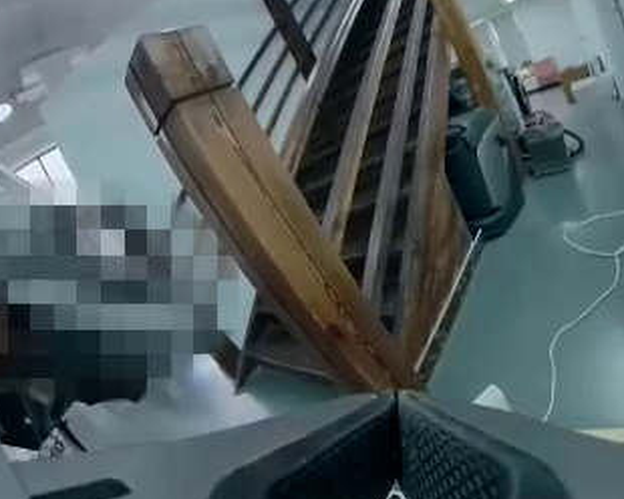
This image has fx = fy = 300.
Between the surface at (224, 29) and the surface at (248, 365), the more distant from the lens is the surface at (224, 29).
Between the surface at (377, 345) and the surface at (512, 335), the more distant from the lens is the surface at (512, 335).
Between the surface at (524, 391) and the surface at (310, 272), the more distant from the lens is the surface at (524, 391).
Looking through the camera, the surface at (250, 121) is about 0.607 meters away.
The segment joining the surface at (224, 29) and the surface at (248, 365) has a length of 2.559 meters.
